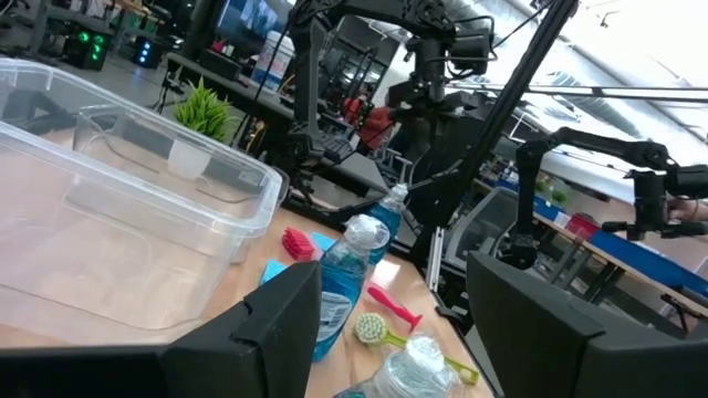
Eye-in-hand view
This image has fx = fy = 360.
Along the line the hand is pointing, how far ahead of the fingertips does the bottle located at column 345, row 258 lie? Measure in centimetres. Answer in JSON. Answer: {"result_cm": 20.7}
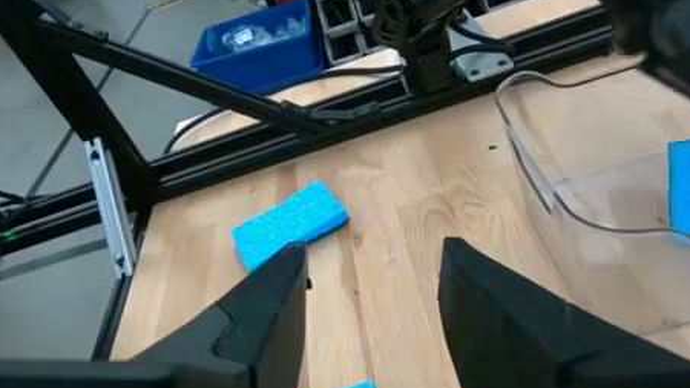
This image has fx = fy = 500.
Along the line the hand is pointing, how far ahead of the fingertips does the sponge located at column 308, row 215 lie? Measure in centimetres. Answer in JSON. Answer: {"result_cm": 32.7}
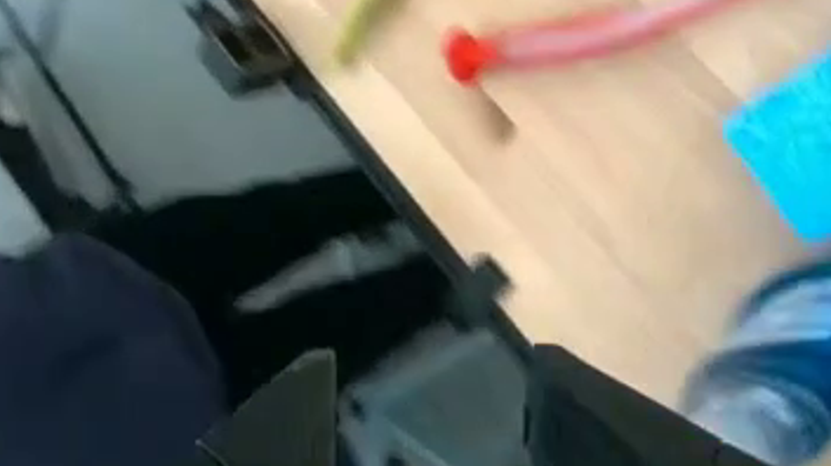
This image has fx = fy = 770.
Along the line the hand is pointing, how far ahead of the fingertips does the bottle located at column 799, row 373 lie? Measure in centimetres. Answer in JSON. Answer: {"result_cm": 12.3}
